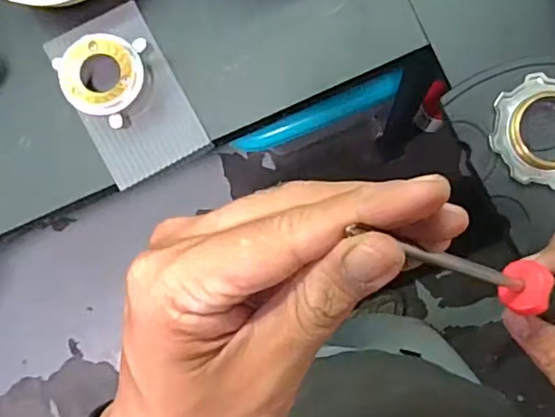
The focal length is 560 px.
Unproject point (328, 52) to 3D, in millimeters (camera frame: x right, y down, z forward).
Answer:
(57, -165, 577)

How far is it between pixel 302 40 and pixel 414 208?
1.515ft

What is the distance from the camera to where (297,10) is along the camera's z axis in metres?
0.588

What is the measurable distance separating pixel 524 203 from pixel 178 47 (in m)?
0.384

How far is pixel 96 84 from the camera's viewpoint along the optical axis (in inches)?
23.42

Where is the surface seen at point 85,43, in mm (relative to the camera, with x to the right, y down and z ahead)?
(-167, -150, 535)

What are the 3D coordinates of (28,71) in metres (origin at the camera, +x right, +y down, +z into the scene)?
(-0.243, -0.141, 0.610)

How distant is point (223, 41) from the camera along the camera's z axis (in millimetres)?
590

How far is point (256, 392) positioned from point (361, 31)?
0.469 metres

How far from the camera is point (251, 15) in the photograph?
0.592m

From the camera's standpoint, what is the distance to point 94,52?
53.7cm

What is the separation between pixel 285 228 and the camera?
16.5cm

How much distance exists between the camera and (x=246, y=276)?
17.0 centimetres

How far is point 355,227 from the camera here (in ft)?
0.533

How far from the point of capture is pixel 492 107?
52.3 centimetres
